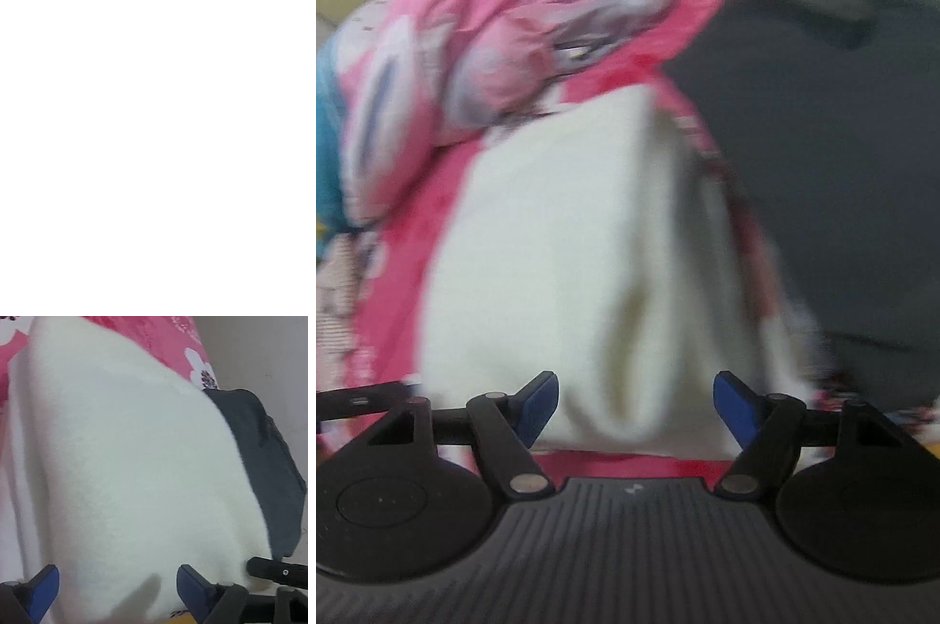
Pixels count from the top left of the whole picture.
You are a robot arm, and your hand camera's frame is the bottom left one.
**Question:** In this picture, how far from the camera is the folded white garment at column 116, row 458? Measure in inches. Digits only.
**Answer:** 7.7

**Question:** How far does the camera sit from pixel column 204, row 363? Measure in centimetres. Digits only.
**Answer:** 83.7

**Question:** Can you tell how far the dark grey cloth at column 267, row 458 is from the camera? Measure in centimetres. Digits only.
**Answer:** 48.9

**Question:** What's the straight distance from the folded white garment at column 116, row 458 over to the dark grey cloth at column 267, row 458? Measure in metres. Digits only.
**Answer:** 0.376

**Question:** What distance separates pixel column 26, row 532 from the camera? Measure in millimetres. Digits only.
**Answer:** 179

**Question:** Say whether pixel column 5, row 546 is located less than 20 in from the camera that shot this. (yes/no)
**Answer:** yes

